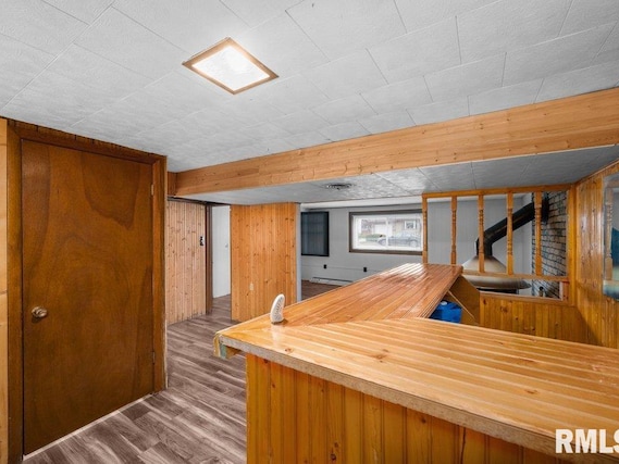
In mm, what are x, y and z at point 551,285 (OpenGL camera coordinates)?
(3502, -772, -4093)

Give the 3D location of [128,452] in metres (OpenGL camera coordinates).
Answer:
(-1.28, -1.57, -2.03)

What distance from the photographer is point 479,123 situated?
1.91m

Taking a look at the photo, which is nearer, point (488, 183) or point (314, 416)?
point (314, 416)

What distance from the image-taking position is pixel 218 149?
2.67 meters

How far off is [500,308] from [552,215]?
63.5 inches

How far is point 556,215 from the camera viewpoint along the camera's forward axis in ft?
12.4

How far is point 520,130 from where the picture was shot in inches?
70.9

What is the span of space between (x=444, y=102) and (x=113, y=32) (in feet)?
5.58

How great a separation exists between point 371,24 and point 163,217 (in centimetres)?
248

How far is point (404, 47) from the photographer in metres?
1.20

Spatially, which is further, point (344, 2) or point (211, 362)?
point (211, 362)

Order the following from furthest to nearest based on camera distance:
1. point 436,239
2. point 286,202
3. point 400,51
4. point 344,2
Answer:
1. point 436,239
2. point 286,202
3. point 400,51
4. point 344,2

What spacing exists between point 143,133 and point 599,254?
3848 mm

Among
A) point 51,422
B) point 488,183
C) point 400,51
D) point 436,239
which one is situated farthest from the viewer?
point 436,239

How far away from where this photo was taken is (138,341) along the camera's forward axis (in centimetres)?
264

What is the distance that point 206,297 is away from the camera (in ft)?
17.6

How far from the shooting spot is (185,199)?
15.6 feet

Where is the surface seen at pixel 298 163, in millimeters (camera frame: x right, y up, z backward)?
(-102, 648, -2682)

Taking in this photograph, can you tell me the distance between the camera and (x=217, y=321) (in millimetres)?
4983

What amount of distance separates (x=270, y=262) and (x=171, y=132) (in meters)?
3.06

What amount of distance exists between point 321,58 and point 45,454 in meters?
3.13

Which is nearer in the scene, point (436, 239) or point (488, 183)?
point (488, 183)
